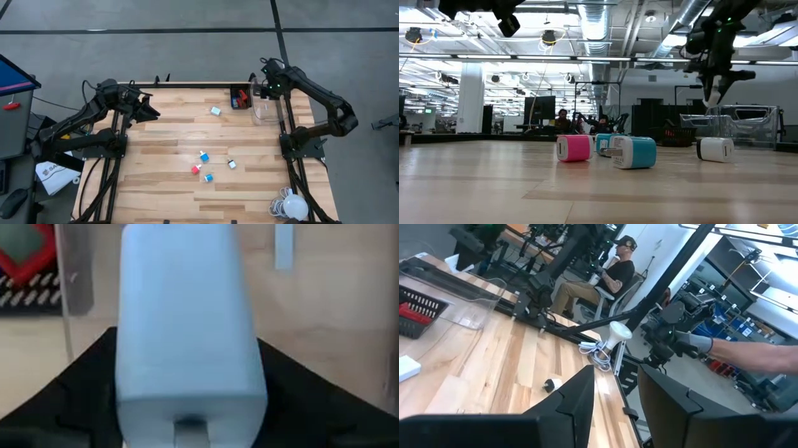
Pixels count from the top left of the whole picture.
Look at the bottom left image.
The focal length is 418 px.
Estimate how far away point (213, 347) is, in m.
0.078
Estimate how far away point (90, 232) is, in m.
0.241
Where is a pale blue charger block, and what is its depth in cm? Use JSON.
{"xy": [188, 327], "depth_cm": 8.1}
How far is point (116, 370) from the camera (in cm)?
8.1
